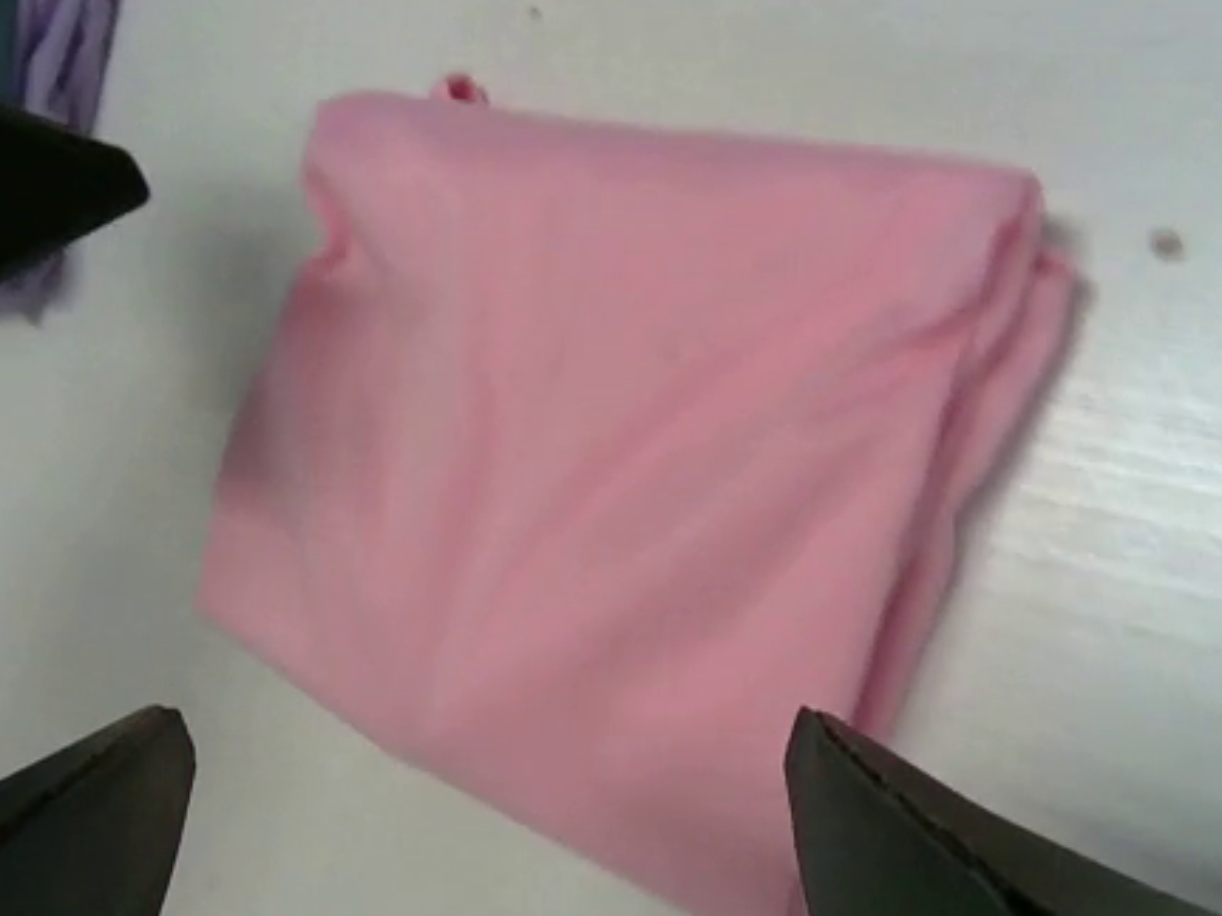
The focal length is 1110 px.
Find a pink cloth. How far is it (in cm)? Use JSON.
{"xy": [625, 421], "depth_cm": 28.9}
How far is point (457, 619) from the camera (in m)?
0.308
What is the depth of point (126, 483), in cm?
47.0
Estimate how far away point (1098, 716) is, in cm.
24.4
